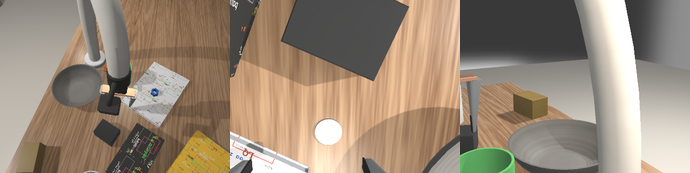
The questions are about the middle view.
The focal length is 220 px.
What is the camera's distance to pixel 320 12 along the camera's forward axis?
13.5cm

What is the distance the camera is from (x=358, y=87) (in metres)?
0.19

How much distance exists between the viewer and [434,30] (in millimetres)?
189

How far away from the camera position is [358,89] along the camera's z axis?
0.19 meters

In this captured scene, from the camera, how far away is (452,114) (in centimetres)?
20.2

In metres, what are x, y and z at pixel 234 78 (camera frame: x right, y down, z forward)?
(-0.093, -0.007, 0.174)

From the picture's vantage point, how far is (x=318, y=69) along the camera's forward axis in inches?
7.15

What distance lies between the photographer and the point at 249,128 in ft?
0.59

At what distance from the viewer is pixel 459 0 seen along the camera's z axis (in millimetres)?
188

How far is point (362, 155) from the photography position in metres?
0.20

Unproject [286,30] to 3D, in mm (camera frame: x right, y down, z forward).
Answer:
(-37, -35, 134)
